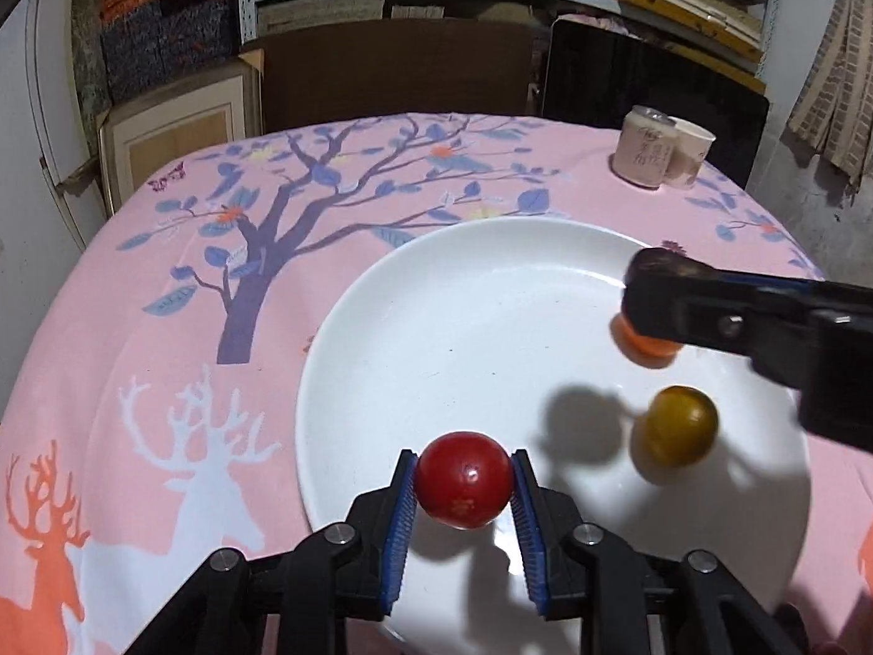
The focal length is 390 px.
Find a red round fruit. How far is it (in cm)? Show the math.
Location: (462, 473)
Edges: (414, 480), (512, 480)
Size in pixels = 512 - 414 = 98 px
Actual size ≈ 2.8 cm
Depth = focal length × actual size / size in pixels = 390 × 2.8 / 98 = 11.1 cm
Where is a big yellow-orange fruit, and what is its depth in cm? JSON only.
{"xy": [680, 419], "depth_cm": 14.4}
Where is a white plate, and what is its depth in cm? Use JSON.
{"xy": [479, 326], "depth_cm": 20.8}
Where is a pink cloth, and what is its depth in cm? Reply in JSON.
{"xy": [150, 414], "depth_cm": 15.8}
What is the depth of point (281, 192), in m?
0.297
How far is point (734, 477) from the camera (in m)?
0.160
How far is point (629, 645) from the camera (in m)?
0.047
